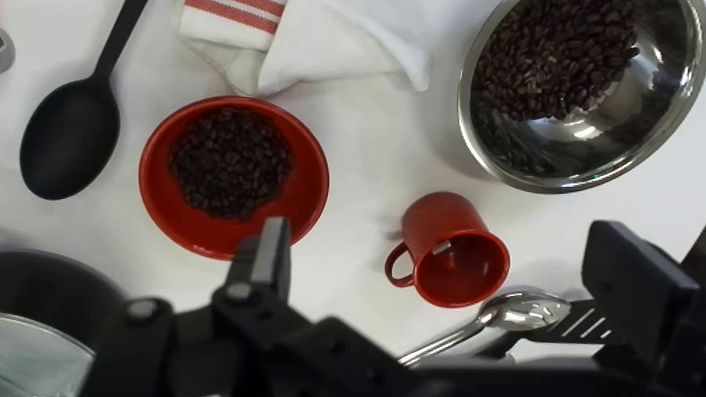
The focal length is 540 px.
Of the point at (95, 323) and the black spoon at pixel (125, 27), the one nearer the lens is the black spoon at pixel (125, 27).
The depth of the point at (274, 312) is 10.9 cm.
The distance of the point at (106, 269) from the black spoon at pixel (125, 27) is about 26.2 cm.
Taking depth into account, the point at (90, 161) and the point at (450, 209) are 33.4 cm apart.
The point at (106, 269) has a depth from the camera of 55.8 cm.
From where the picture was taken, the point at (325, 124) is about 50.1 cm away.
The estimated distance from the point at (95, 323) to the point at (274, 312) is 45.6 cm.
